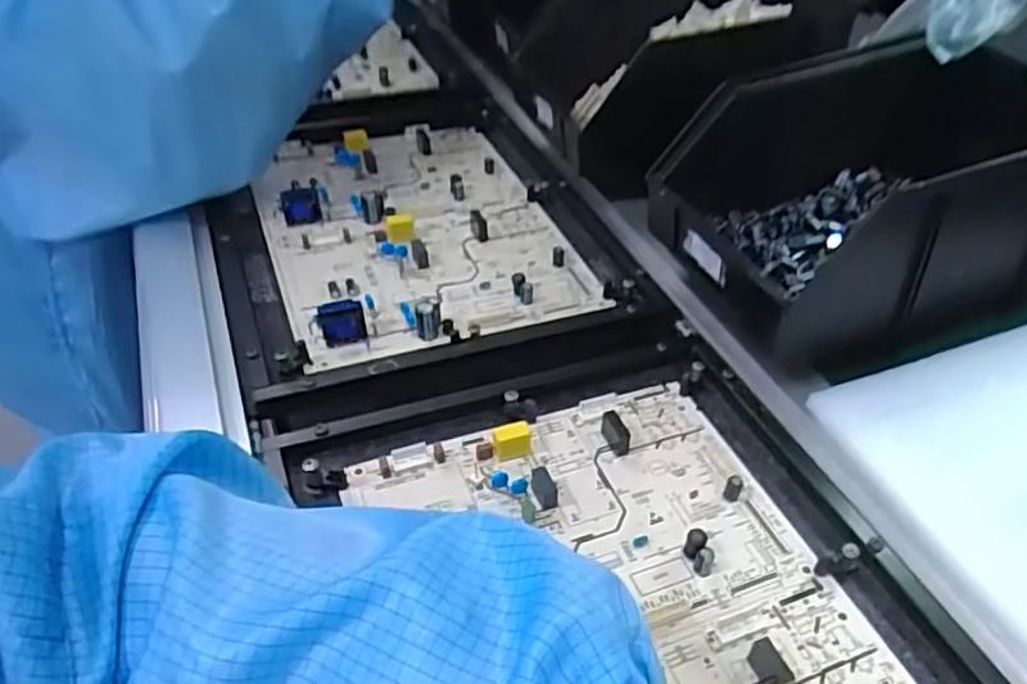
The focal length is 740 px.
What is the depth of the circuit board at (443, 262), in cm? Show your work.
Opposite edges: (291, 337), (593, 271)
Physical size ≈ 22.8 cm
Size in the image = √((593 − 291)² + (337 − 271)²) = 309 px
Depth = focal length × physical size / size in the image = 740 × 22.8 / 309 = 54.6 cm
